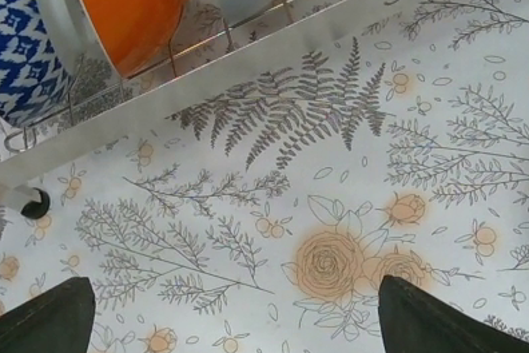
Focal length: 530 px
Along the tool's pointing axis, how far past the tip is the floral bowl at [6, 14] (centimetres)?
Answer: Around 18.1 centimetres.
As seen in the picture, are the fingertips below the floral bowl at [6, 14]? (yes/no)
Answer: Yes.
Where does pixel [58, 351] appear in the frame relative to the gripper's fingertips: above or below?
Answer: Below.
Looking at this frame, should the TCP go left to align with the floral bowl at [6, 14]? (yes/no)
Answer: Yes.
